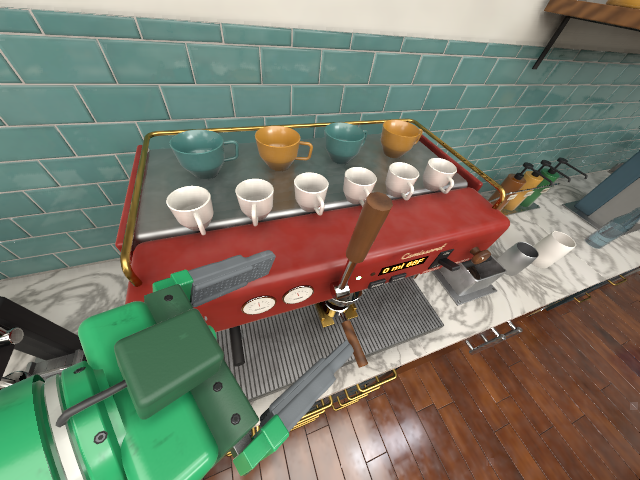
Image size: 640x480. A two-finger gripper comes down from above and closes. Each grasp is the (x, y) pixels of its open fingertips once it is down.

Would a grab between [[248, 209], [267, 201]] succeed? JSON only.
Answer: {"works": false, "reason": "too_narrow"}

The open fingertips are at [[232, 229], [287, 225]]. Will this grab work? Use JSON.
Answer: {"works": false, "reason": "off_balance"}

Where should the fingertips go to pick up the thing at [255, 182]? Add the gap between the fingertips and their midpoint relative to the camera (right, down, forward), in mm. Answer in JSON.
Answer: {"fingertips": [[236, 215], [277, 197]], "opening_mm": 82, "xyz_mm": [-108, -60, 415]}

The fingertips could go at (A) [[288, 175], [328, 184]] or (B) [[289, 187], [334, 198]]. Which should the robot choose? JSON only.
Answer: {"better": "B", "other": "slips"}

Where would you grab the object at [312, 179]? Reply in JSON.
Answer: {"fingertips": [[287, 195], [332, 200]]}

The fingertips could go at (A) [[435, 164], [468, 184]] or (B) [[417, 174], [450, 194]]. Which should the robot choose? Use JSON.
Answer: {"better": "B", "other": "misses"}

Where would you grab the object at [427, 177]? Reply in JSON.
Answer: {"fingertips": [[419, 180], [456, 184]]}

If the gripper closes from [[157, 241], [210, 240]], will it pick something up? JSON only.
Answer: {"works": false, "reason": "misses"}

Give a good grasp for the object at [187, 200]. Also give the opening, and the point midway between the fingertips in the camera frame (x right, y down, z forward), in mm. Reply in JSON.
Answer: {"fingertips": [[167, 212], [219, 217]], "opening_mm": 83, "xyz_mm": [-205, -41, 385]}

